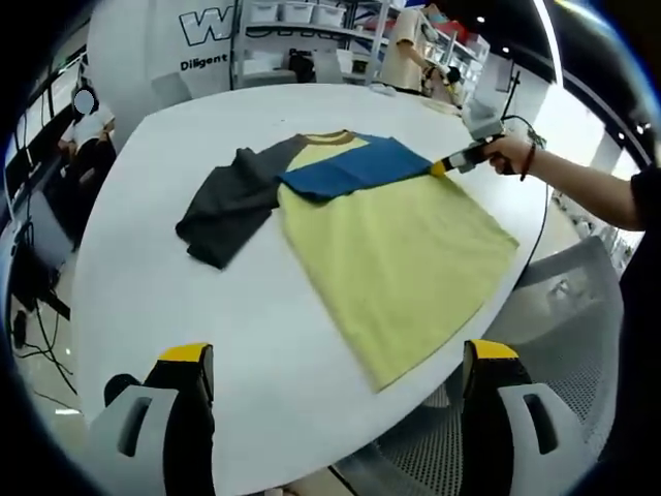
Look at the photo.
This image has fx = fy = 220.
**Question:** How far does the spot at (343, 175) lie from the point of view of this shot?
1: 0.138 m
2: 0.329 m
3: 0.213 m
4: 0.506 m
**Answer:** 2

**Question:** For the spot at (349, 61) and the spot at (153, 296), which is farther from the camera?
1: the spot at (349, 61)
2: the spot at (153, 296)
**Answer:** 1

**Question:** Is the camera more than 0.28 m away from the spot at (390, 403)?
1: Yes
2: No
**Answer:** 2

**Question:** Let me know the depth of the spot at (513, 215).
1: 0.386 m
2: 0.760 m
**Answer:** 1

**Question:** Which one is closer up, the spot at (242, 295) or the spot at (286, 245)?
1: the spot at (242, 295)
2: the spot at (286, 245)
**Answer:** 1

